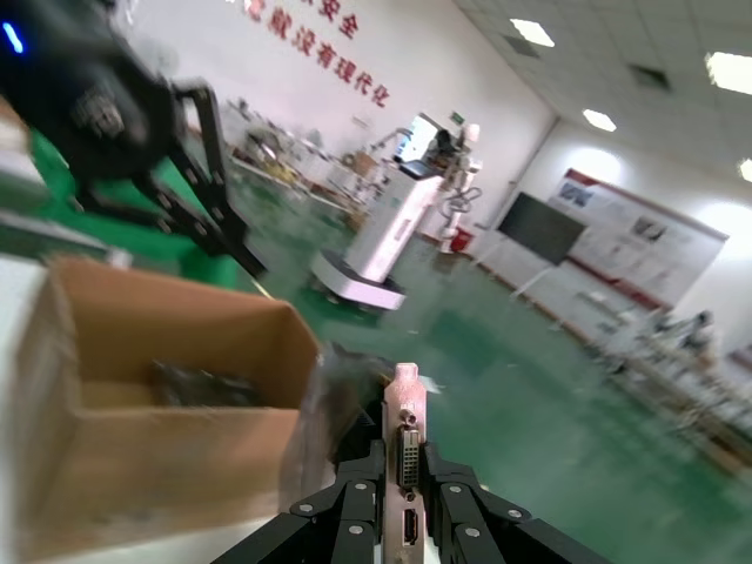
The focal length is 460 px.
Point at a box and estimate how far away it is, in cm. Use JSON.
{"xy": [119, 469], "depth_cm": 37.3}
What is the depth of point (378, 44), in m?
6.777
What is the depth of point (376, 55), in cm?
683.6
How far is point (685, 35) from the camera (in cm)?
451.2
